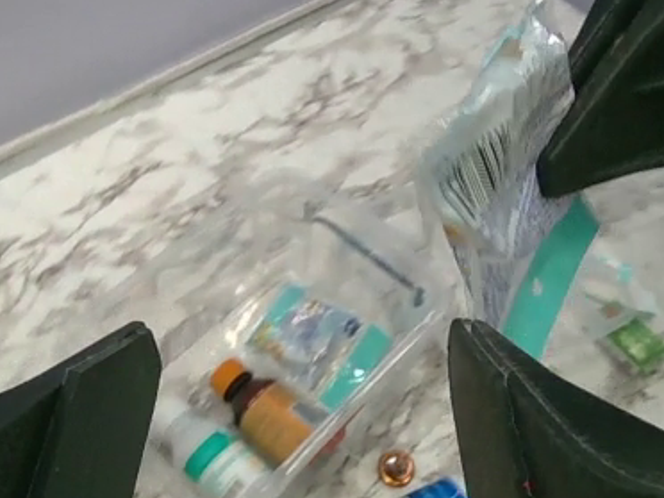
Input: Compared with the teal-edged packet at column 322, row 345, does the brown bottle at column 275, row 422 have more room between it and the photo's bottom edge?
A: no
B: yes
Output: A
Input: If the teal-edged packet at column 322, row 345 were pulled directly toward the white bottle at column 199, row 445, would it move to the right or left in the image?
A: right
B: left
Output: B
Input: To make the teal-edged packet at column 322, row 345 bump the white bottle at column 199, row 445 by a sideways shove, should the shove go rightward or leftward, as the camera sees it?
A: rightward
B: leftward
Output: B
